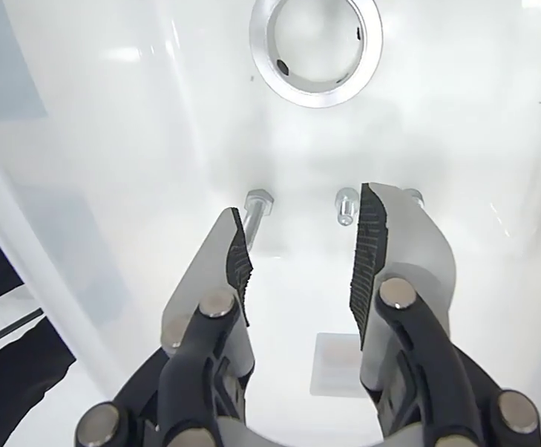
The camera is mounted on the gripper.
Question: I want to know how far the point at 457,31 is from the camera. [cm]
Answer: about 12.7 centimetres

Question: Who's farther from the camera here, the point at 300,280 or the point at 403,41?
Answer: the point at 300,280

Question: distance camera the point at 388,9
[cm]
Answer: about 12.9 centimetres

